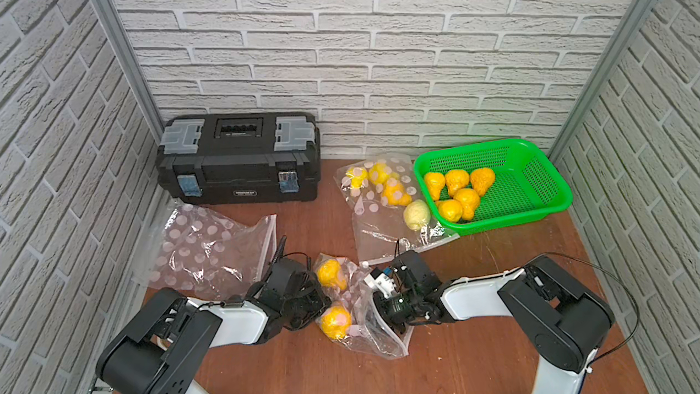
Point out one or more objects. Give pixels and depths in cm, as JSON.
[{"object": "black plastic toolbox", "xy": [228, 158], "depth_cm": 98.8}, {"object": "clear zip bag with pears", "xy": [378, 191], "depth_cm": 107.7}, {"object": "green plastic basket", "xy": [503, 182], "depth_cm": 116.4}]
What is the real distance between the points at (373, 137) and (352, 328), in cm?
59.5
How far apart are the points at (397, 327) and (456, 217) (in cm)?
34.1
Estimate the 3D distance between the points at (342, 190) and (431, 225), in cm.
26.5
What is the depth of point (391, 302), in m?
0.834
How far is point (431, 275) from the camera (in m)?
0.786
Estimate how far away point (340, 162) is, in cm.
122.3
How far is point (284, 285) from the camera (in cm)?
73.8
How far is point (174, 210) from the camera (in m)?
0.981
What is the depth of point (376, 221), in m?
1.074
